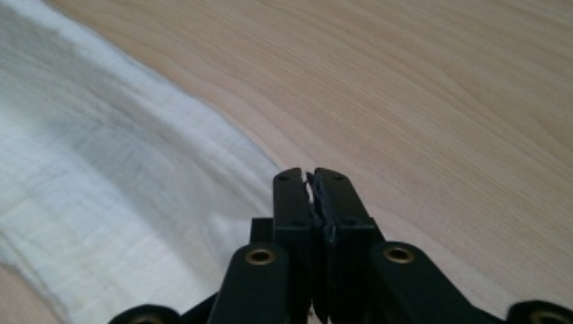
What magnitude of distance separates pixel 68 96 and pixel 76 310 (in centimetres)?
13.1

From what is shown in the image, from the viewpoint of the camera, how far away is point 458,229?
0.558 ft

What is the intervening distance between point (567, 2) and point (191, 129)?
29.9 centimetres

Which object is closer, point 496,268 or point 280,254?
point 280,254

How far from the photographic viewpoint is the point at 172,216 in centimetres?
16.9

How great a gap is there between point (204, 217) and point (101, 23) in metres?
0.202

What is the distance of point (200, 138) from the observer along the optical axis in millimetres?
182

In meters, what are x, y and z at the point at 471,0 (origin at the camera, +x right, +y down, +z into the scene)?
(0.144, -0.126, 0.284)

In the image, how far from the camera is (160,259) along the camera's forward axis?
6.22 inches

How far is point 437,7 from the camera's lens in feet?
0.916

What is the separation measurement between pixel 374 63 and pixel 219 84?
10.3 centimetres

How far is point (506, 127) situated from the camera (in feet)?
0.680

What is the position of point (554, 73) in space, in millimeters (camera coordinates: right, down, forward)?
(172, -57, 234)

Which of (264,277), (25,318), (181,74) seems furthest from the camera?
(181,74)

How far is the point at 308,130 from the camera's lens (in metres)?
0.207

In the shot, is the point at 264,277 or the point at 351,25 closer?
the point at 264,277

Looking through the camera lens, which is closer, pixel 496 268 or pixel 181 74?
pixel 496 268

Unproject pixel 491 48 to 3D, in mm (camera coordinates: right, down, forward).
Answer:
(140, -78, 249)

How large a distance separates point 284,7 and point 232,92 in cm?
10.1

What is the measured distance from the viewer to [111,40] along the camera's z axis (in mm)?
262

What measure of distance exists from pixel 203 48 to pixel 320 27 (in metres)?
0.087

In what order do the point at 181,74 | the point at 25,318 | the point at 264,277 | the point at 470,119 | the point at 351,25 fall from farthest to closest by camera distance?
the point at 351,25, the point at 181,74, the point at 470,119, the point at 25,318, the point at 264,277

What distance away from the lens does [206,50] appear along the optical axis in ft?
0.828
